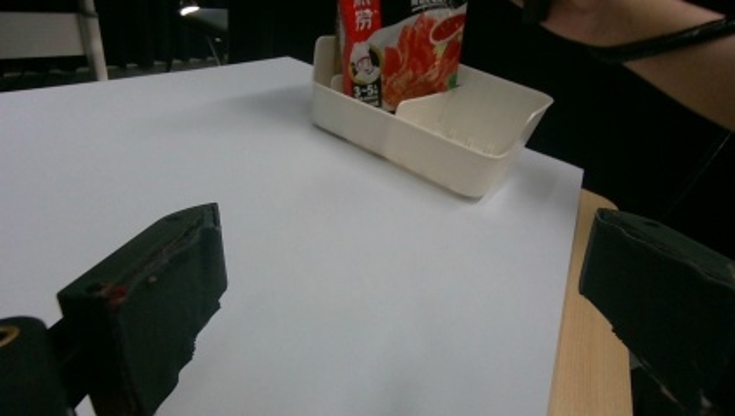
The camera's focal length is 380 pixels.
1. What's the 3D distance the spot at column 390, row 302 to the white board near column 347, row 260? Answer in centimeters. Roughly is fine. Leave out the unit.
4
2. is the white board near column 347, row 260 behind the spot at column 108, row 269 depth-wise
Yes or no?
yes
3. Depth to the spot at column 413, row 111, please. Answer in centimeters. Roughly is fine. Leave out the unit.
40
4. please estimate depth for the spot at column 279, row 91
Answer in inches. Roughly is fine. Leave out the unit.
20
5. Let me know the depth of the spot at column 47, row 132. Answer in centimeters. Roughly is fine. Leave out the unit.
30
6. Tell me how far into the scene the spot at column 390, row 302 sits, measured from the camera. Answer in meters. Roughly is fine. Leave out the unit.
0.23
